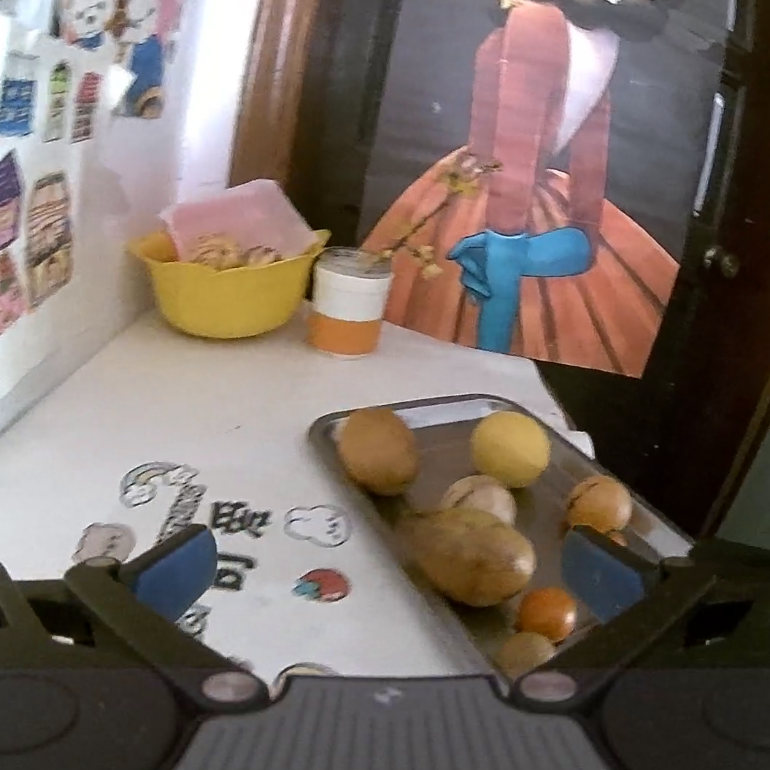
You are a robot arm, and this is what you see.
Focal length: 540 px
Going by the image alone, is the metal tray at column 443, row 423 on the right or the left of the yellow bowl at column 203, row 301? Right.
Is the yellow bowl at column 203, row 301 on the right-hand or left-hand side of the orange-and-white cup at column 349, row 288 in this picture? Left.
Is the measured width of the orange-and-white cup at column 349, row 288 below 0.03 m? No.
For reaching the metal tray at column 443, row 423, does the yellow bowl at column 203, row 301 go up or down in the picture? Down.
